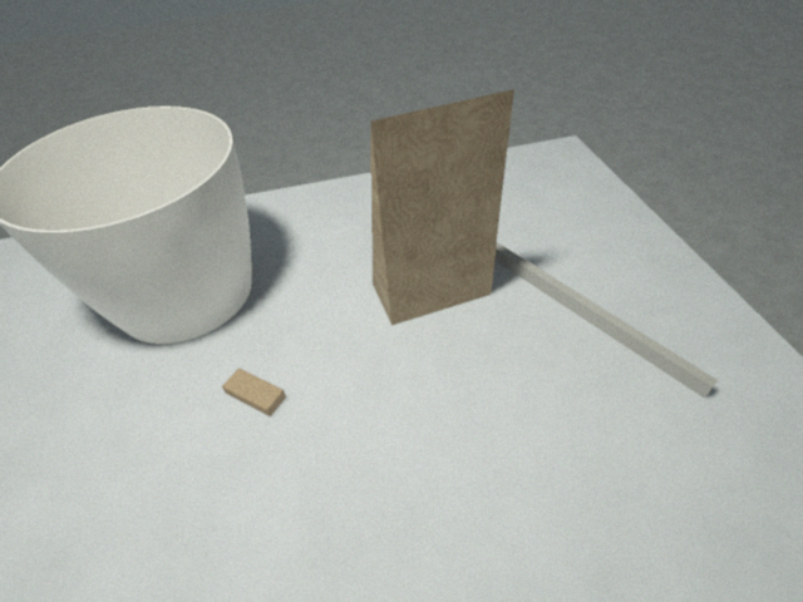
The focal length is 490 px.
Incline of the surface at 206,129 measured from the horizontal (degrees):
87
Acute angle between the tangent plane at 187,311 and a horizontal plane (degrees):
77
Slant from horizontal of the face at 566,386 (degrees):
0
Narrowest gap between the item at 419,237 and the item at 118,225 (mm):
120
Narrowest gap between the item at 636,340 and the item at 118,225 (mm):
247
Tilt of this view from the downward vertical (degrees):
43
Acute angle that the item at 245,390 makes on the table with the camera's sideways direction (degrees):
29
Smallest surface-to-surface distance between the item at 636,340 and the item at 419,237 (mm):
23
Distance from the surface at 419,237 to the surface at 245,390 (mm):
198
